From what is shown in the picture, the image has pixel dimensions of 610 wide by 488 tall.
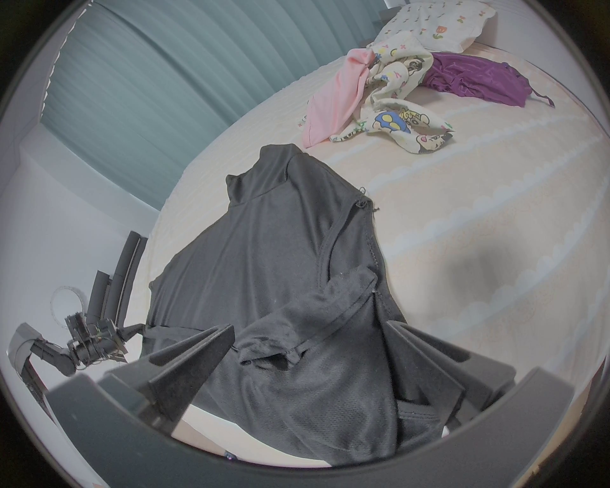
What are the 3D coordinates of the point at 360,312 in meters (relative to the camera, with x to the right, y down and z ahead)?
(0.043, 0.053, 0.118)

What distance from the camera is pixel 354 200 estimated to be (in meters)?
0.156

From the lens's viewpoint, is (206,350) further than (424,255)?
No

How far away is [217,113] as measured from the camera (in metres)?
1.098

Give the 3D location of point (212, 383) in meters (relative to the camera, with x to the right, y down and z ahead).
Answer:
(-0.114, 0.173, 0.150)

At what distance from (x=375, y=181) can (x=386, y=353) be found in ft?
0.544

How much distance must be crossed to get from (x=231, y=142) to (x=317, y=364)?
817mm

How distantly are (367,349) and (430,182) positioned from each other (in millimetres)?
166

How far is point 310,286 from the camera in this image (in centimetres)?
15.1

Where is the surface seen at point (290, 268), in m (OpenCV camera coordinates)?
(-0.015, 0.026, 0.172)

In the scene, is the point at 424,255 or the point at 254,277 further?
the point at 254,277

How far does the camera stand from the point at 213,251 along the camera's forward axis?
26.7 centimetres

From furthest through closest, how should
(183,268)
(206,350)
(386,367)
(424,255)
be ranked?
(183,268) → (424,255) → (386,367) → (206,350)

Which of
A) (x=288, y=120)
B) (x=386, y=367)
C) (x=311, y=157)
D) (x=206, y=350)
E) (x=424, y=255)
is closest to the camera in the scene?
(x=206, y=350)

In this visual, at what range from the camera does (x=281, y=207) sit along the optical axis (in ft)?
0.718

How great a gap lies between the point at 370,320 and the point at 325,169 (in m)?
0.178

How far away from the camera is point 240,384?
13.4 centimetres

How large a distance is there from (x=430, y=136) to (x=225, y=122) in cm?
166.4

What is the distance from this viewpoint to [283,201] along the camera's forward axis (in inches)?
8.78

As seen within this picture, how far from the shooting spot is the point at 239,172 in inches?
14.70

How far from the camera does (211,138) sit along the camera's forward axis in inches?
50.81

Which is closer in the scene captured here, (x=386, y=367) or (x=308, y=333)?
(x=386, y=367)
